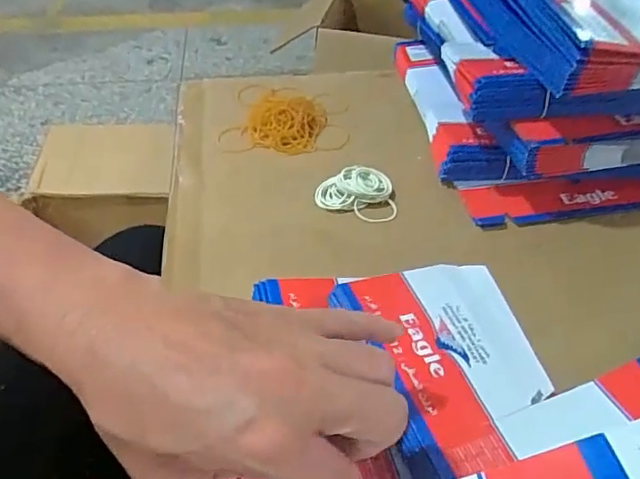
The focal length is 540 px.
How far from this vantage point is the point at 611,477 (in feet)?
0.66

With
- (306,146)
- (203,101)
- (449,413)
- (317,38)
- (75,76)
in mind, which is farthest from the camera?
(75,76)

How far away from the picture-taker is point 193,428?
19.3 centimetres

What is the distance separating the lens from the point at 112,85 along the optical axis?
7.184 ft

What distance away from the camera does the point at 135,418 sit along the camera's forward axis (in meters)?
0.20

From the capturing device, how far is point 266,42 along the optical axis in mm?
2424

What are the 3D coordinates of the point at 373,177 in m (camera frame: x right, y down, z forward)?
(0.051, -0.059, 0.515)

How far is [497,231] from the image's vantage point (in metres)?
0.49

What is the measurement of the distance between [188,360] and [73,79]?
2.33m

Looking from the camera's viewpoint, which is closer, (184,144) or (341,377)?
(341,377)

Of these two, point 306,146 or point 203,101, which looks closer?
point 306,146

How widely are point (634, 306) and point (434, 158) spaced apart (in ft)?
0.75

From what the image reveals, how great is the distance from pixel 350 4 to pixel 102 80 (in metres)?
1.08

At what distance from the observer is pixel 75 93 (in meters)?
2.16

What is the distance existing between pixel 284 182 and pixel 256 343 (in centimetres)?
33.5

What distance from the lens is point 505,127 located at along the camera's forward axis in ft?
1.56

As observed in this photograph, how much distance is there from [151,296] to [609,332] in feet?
1.42

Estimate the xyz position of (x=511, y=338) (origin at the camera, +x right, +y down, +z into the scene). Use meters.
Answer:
(0.133, 0.069, 0.379)

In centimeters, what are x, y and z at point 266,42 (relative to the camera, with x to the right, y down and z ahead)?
(-24.0, -87.9, 242.2)

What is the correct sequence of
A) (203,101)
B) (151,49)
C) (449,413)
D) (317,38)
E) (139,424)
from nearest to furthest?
(139,424) < (449,413) < (203,101) < (317,38) < (151,49)

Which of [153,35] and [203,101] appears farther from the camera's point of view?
[153,35]

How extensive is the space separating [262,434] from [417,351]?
171mm

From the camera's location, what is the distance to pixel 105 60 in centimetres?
235.6
